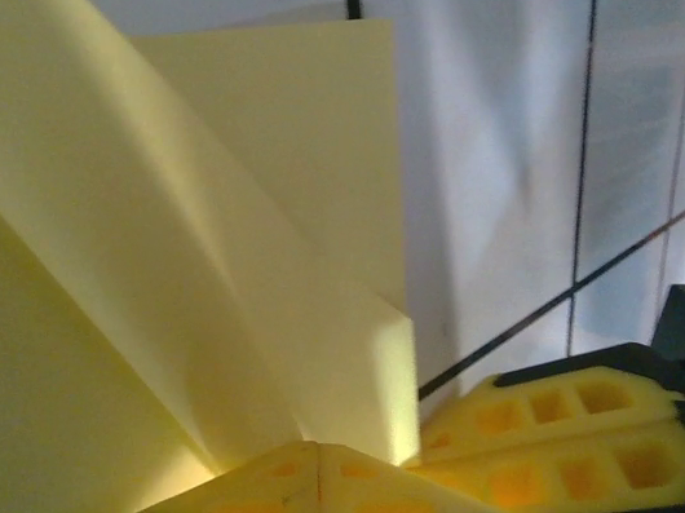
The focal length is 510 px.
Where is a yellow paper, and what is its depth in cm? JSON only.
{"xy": [265, 348], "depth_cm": 9.2}
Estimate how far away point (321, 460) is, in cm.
8.2
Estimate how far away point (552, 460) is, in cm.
10.6
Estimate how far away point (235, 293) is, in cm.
8.5
